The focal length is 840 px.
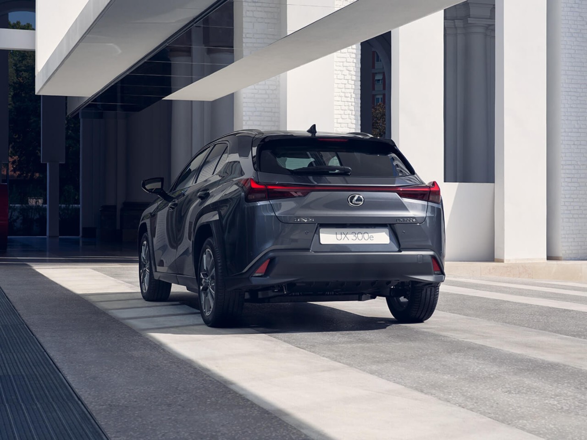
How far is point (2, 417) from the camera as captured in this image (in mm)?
3826

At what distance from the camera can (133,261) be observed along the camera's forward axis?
678 inches

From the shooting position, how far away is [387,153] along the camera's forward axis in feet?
21.8

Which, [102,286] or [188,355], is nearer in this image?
[188,355]

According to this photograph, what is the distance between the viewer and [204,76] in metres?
15.8

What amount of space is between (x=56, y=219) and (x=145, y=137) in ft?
19.0

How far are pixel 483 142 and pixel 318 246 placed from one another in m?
22.2

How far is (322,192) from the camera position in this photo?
6.15 meters

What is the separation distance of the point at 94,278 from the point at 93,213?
22.9 metres

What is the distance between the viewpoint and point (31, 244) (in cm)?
2534

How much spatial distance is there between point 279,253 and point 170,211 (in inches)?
86.6

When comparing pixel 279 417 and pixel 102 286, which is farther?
pixel 102 286

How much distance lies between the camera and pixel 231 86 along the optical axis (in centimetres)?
1648

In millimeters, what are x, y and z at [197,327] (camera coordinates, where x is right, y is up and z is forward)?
(-777, -865, 6820)

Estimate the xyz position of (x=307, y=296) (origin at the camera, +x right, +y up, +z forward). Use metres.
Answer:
(0.10, -0.58, 6.36)

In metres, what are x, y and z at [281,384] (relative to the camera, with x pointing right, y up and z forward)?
(-0.07, -0.89, 4.55)

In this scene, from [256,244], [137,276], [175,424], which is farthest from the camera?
[137,276]

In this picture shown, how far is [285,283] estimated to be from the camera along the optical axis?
607 cm

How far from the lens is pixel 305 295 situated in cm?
636

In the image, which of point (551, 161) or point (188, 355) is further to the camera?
point (551, 161)

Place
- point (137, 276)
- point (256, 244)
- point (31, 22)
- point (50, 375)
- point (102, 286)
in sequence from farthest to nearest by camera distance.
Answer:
1. point (31, 22)
2. point (137, 276)
3. point (102, 286)
4. point (256, 244)
5. point (50, 375)

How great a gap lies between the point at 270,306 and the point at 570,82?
11.9 metres

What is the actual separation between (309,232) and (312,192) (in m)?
0.29
